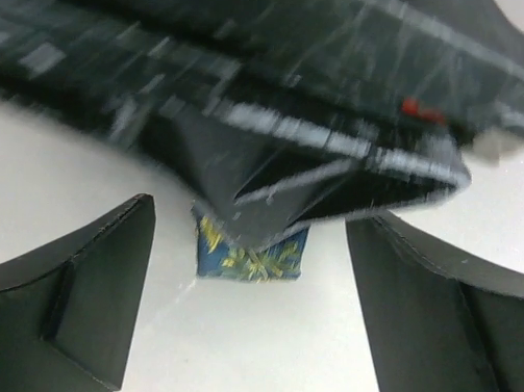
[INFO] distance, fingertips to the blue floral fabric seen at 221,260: 2.4 cm
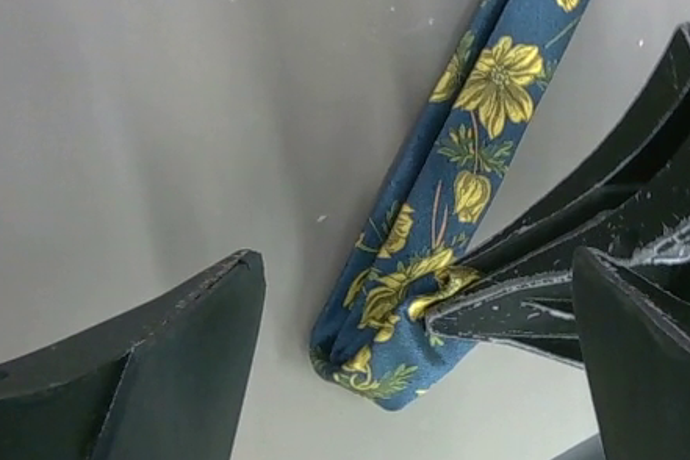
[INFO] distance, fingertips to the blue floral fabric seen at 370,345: 8.6 cm
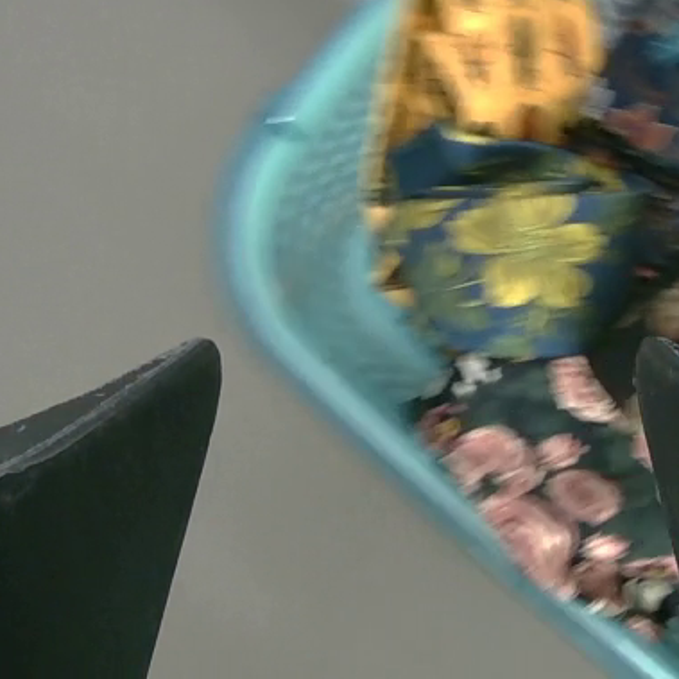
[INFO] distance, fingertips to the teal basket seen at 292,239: 16.4 cm
